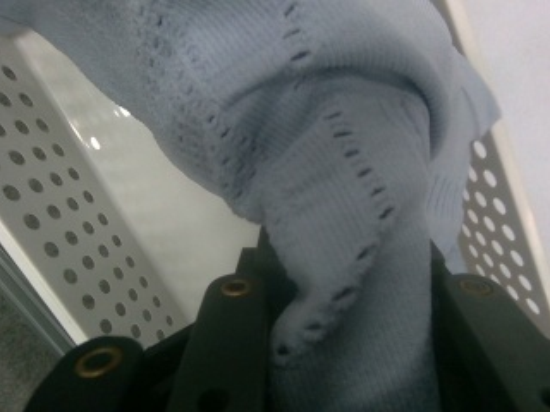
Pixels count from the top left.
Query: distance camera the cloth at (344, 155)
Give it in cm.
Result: 7.3
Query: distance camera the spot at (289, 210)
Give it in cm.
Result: 7.6
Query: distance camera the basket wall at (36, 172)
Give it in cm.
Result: 19.1
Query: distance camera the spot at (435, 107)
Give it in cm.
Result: 8.4
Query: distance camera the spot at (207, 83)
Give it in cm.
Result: 7.5
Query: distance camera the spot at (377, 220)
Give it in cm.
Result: 7.1
